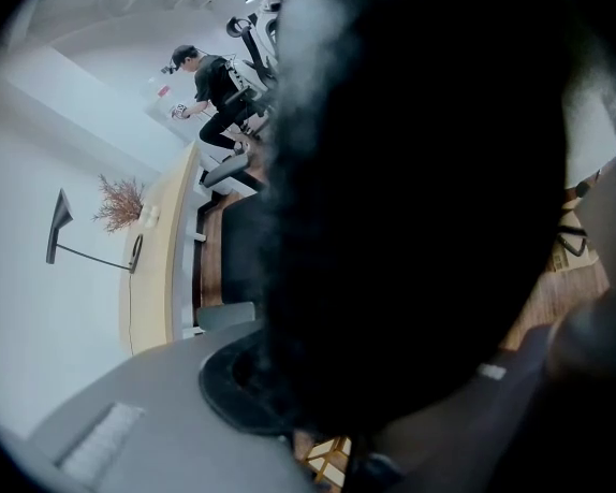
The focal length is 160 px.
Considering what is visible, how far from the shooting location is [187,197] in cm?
52.1

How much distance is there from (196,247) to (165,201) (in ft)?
3.479

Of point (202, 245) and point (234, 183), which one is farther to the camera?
point (202, 245)

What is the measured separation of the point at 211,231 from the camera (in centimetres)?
148.4

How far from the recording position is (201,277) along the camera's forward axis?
137.9cm

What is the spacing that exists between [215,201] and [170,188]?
3.537 feet

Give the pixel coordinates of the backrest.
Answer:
(421, 185)

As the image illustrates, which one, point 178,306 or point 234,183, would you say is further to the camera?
point 234,183

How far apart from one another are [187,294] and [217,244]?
54.1 cm

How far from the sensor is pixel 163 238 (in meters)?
0.447

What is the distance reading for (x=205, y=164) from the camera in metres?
0.672

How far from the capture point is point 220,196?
1575 millimetres

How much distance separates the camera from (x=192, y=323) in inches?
45.81

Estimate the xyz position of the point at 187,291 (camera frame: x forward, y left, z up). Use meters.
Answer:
(1.227, 1.082, -0.416)

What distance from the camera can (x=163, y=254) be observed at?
42.2cm

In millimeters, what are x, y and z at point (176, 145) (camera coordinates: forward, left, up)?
(1133, 1274, 971)

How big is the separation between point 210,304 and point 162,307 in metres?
1.050
